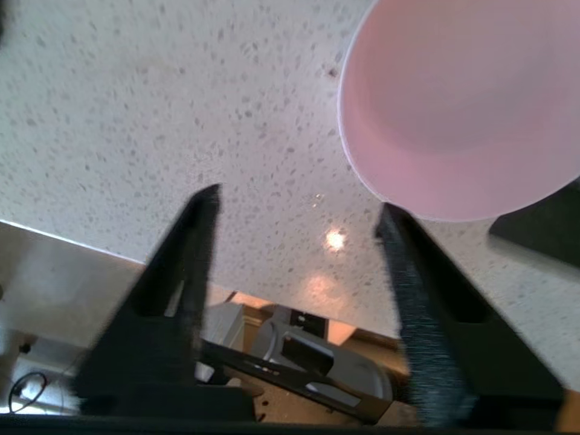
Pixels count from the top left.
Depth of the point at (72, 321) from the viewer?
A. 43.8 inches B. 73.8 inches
A.

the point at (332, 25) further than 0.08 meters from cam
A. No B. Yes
B.

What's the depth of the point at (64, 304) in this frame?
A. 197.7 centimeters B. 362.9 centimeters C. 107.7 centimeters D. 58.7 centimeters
C.

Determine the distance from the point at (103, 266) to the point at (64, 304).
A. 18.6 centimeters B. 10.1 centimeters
A.

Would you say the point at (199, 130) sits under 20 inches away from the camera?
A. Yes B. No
A.

